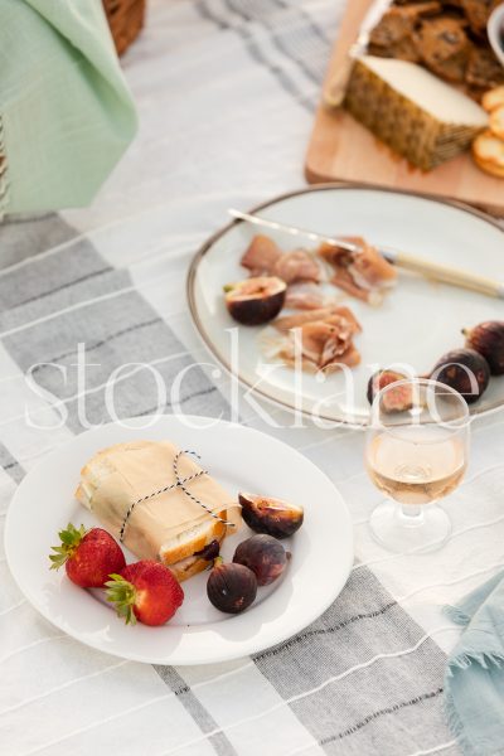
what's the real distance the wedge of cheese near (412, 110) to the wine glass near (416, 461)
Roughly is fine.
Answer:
0.5 m.
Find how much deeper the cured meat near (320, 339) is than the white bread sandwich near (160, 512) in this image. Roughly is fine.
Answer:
0.2 m.
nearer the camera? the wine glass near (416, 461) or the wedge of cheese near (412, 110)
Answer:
The wine glass.
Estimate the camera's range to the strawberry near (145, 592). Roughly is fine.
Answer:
1.1 m.
